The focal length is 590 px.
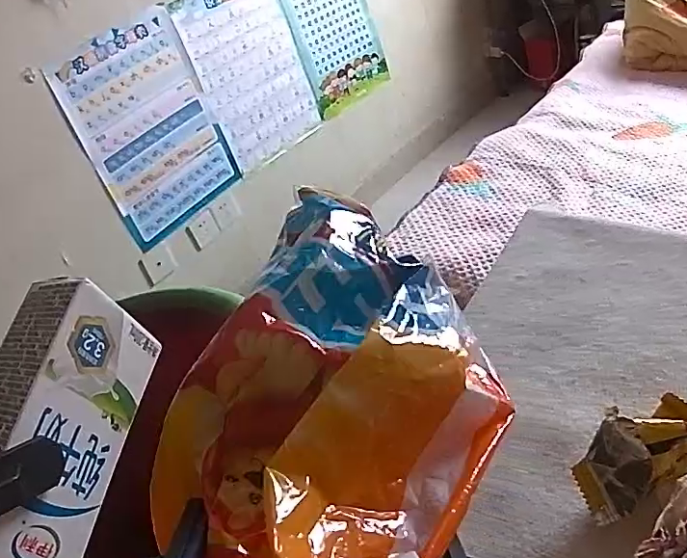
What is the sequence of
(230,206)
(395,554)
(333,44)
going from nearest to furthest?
(395,554) < (230,206) < (333,44)

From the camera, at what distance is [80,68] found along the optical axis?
4.208ft

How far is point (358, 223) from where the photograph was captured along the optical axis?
0.132 metres

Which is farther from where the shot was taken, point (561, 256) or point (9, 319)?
point (9, 319)

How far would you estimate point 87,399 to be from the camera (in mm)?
191

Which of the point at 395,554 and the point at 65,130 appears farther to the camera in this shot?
the point at 65,130

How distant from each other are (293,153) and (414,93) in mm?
682

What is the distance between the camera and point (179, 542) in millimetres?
91

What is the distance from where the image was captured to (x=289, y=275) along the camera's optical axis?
0.399 ft

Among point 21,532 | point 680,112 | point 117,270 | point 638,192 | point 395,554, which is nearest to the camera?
point 395,554

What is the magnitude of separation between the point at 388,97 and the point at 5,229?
143.0 centimetres

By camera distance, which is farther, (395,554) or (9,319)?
(9,319)

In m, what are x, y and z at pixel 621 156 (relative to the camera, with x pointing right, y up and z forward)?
(0.552, 0.260, 1.079)

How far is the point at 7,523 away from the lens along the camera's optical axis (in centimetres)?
15.7

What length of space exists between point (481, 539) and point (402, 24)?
7.202 ft

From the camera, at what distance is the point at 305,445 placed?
0.323ft

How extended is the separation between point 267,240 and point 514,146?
0.888 meters

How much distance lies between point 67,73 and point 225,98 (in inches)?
19.01

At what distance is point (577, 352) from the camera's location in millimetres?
296

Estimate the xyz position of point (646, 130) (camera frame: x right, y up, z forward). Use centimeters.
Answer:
(65.2, 34.2, 114.4)

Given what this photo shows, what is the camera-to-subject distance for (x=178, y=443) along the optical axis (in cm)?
11.5

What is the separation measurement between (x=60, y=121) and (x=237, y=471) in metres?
1.401

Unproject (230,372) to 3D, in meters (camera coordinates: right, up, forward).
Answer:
(-0.022, -0.018, 0.114)
